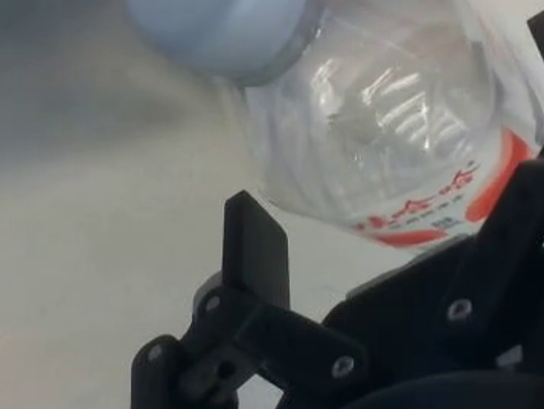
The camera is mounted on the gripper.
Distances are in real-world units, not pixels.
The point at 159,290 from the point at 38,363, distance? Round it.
Approximately 7 cm
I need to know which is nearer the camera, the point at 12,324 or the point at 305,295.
The point at 12,324
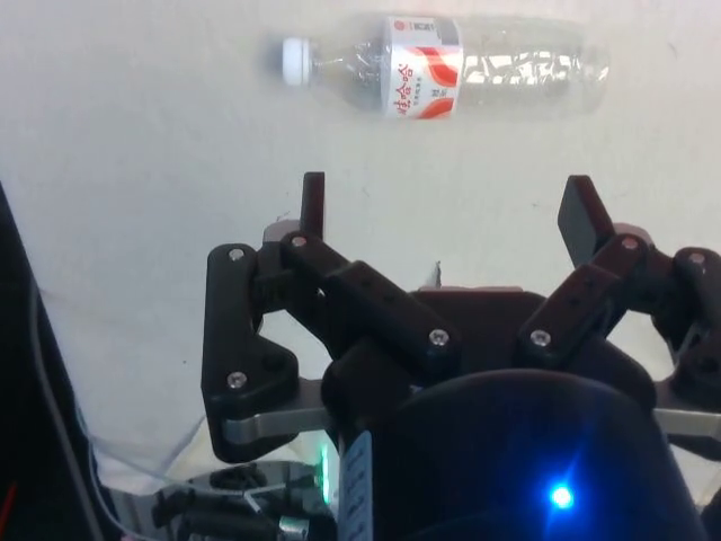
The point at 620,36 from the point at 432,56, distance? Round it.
Approximately 16 cm
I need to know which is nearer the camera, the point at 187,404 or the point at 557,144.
The point at 557,144
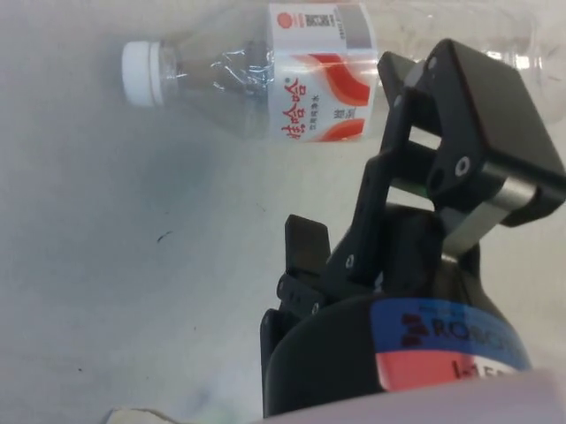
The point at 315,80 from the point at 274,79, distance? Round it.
Approximately 2 cm
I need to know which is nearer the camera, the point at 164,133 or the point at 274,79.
The point at 274,79
